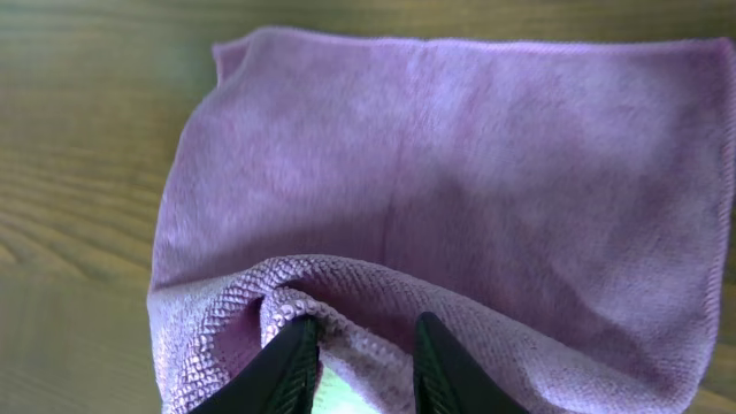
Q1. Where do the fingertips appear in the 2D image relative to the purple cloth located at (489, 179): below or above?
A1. below

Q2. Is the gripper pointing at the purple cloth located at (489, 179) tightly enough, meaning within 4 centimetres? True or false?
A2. false

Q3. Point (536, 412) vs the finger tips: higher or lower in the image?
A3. lower

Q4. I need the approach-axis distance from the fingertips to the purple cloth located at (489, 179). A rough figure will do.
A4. about 0.11 metres

